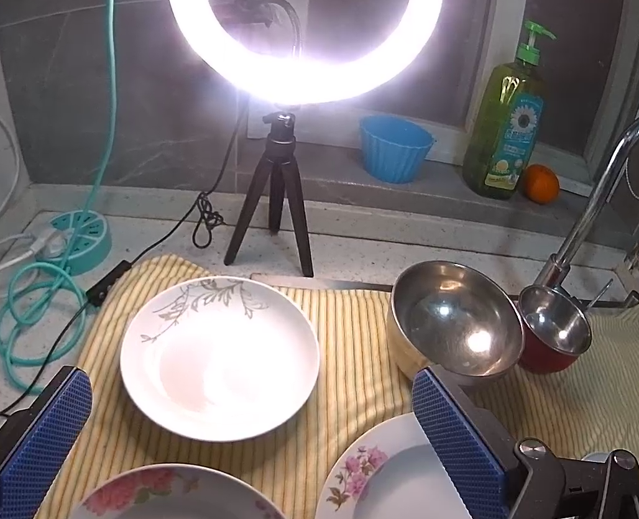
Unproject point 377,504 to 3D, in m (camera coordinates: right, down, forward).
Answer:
(0.056, 0.198, 0.265)

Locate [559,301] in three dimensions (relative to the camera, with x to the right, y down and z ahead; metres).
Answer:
(0.312, 0.052, 0.421)

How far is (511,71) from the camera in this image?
1.488ft

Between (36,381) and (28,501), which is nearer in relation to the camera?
(28,501)

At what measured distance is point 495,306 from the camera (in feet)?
1.252

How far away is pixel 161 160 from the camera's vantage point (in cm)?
49.5

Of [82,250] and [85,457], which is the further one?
[82,250]

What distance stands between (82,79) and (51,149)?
5.31 inches

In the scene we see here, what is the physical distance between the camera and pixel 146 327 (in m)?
0.341

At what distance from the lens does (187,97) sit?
43.9 centimetres

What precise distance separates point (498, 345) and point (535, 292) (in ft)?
0.394

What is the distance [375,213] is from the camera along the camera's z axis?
0.555 metres

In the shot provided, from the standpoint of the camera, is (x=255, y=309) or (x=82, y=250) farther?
(x=82, y=250)

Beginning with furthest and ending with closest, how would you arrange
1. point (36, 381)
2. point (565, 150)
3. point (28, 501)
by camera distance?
point (565, 150), point (36, 381), point (28, 501)

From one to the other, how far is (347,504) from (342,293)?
0.837 feet

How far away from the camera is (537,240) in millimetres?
596

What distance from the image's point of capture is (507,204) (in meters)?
0.572

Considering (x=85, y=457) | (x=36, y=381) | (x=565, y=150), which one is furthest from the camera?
(x=565, y=150)

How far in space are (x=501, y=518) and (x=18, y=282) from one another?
545 millimetres

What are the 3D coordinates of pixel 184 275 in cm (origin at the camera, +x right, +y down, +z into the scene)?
(-16.0, 1.9, 43.7)

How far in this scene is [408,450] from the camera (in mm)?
293

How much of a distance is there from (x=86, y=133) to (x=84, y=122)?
1.8 cm

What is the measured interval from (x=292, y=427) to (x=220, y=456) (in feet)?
0.220
